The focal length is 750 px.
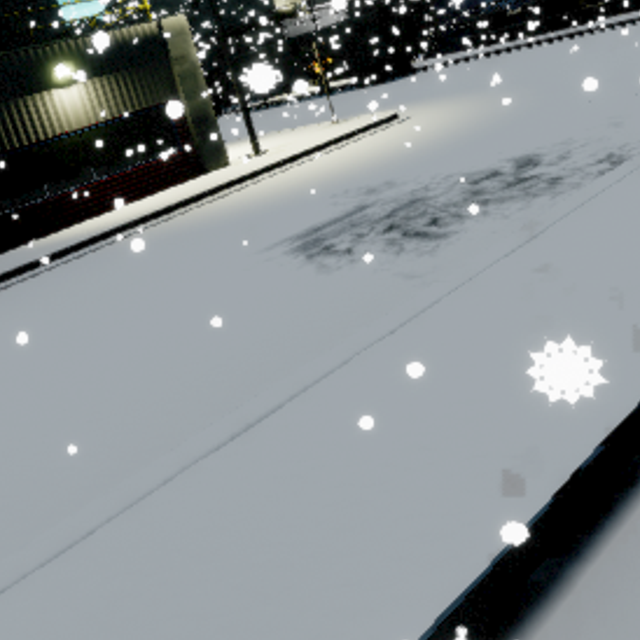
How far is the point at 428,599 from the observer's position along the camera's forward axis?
394 cm

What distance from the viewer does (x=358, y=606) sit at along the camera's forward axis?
4023 millimetres

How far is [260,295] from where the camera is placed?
33.6 feet

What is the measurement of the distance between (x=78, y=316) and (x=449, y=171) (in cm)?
744

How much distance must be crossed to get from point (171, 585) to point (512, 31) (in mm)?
41108

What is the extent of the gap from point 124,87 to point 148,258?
8798mm

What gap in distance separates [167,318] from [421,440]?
593 centimetres

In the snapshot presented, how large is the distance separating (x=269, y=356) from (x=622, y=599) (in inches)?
177

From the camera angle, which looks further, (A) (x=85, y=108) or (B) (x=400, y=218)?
(A) (x=85, y=108)

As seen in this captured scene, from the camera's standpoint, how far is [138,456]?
677 cm

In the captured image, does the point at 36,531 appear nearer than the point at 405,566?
No

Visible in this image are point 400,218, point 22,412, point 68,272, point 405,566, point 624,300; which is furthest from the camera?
point 68,272

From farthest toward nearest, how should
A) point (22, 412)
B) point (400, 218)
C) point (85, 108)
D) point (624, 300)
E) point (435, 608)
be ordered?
point (85, 108), point (400, 218), point (22, 412), point (624, 300), point (435, 608)

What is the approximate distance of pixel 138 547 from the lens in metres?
4.98

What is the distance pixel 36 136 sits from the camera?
19.3 m

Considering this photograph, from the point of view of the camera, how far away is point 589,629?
164 inches

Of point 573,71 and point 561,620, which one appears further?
point 573,71

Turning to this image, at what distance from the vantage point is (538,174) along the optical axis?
40.6 ft

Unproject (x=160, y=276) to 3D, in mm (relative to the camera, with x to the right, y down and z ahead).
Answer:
(-2798, -795, 12815)

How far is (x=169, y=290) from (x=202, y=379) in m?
4.08

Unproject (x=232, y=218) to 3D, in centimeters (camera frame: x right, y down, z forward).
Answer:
(-193, -226, 1602)

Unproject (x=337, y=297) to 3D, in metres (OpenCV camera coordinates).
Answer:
(0.19, -0.32, 9.29)

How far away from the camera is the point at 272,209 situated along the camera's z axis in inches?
621
